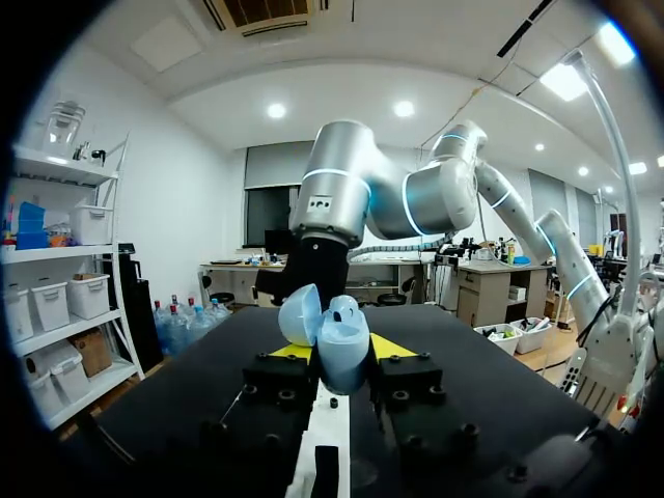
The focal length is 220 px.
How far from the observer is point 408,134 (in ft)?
8.535

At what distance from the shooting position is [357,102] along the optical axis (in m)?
1.925

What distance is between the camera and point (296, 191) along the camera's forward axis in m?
3.099

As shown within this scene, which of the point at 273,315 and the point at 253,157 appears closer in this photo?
the point at 273,315

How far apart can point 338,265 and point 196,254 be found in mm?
2700

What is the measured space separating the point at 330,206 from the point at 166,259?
7.630 ft

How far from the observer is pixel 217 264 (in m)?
2.357

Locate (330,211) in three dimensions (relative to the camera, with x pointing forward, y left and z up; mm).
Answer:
(248, 13, 48)

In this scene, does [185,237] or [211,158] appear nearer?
[185,237]

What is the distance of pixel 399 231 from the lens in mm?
326

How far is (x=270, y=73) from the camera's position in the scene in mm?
1336

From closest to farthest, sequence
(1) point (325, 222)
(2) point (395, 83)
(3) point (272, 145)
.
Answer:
(1) point (325, 222)
(2) point (395, 83)
(3) point (272, 145)

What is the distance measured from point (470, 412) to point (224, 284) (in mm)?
3249

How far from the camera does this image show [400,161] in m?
2.943

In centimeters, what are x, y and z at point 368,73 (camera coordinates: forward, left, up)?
(142.7, -23.5, 158.4)

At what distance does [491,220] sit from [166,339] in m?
4.193

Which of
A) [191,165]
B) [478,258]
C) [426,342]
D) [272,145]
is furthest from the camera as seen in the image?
[272,145]

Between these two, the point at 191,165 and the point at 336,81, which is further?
the point at 191,165

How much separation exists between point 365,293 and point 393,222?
2.493m

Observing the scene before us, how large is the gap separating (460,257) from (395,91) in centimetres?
178.3

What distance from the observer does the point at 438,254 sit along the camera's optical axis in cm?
214.4

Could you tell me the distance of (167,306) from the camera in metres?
1.481

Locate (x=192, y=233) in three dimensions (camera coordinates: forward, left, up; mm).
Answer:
(2177, 1799, 233)
